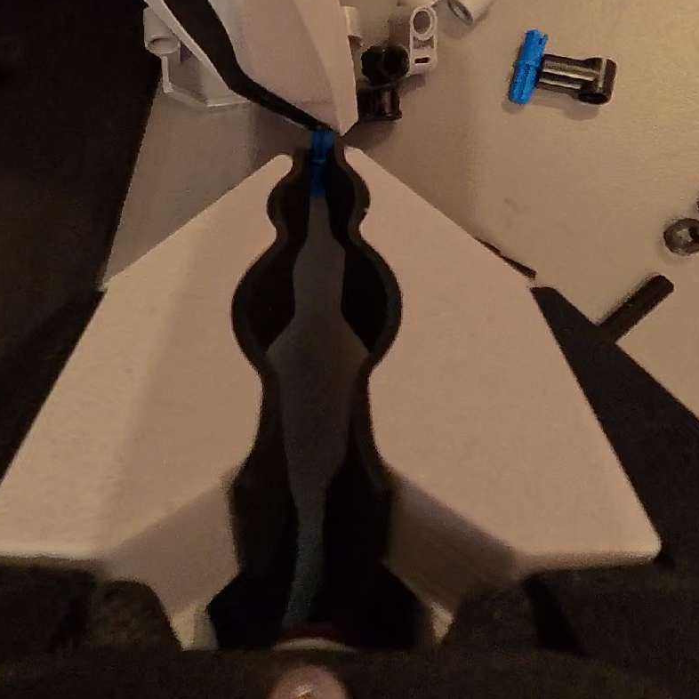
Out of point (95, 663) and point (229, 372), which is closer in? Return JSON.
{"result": "point (95, 663)"}
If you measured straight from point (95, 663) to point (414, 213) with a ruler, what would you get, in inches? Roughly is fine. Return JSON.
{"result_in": 3}
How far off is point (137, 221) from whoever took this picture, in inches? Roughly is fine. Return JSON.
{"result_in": 6}
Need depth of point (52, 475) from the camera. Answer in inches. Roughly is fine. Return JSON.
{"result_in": 3}
